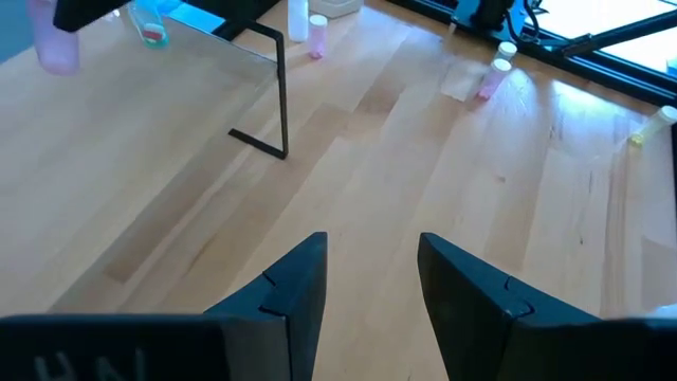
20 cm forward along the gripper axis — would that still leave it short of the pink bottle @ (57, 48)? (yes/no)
No
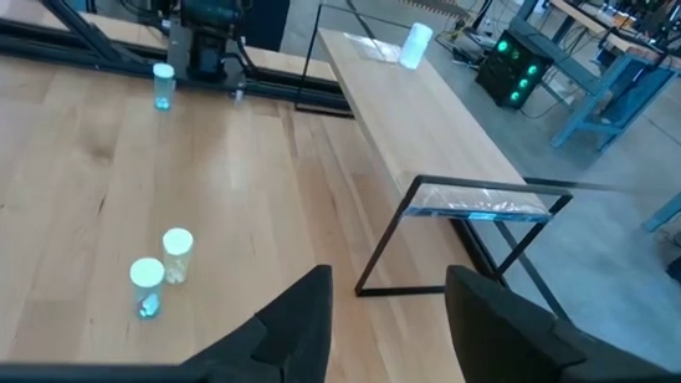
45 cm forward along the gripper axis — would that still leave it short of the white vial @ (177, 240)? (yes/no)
No
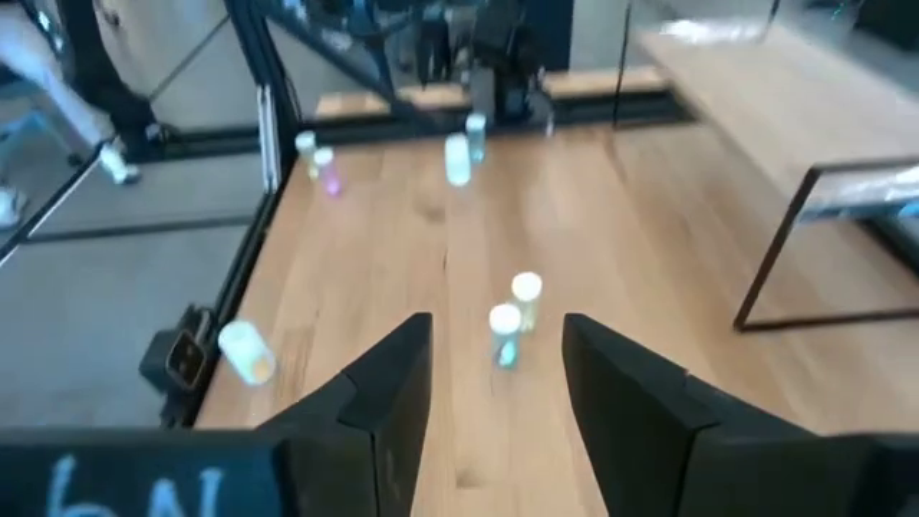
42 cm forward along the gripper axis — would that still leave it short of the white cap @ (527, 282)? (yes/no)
No
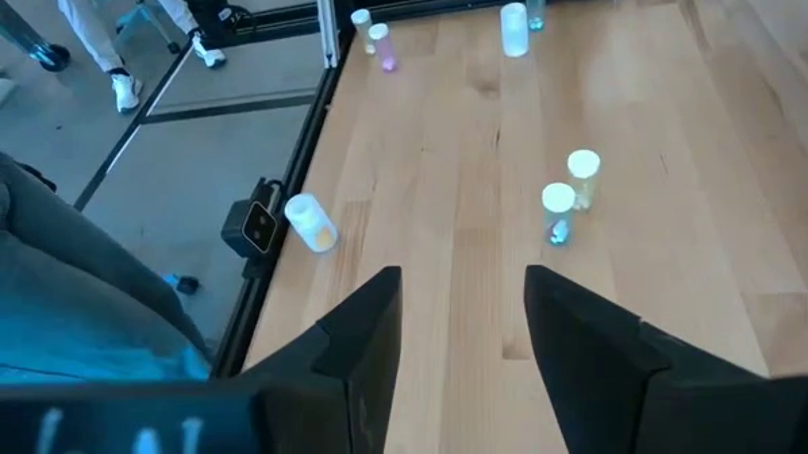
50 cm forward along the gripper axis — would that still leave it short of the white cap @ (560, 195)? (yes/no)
No
